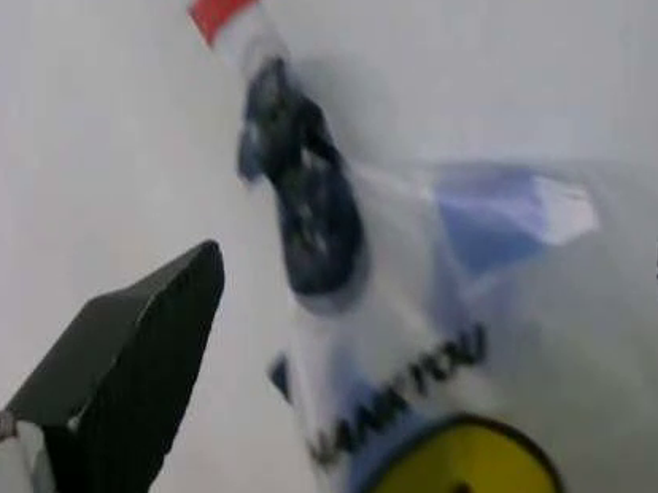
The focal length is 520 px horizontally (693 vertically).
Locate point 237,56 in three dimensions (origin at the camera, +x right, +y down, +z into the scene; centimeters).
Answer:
(-6.2, -9.8, 36.4)

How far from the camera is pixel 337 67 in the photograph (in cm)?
33.0

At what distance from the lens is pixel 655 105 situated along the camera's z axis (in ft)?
0.82

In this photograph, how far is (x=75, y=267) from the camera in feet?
1.64

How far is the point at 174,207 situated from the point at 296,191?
0.460 ft

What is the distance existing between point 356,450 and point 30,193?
368 mm

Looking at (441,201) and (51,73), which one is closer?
(441,201)

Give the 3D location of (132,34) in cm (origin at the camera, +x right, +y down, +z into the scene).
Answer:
(-14.5, -11.9, 40.1)

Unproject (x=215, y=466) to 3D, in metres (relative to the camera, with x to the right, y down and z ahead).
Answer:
(-0.103, 0.152, 0.485)

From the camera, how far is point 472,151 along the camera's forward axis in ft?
0.99

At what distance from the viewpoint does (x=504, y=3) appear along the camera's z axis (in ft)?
0.90

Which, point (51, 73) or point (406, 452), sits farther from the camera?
point (51, 73)

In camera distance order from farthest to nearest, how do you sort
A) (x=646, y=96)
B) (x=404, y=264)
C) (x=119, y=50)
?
(x=119, y=50)
(x=404, y=264)
(x=646, y=96)

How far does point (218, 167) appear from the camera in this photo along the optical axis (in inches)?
15.64

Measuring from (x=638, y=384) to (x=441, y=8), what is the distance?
0.19 metres

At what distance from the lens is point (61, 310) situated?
1.724 ft

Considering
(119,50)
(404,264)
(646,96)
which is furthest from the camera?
(119,50)

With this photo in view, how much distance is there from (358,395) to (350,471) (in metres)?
0.03

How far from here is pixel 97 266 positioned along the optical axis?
0.49 m

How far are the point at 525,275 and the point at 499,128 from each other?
0.07m

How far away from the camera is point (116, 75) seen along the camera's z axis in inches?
16.47

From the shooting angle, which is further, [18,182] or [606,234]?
[18,182]

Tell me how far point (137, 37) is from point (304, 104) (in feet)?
0.49
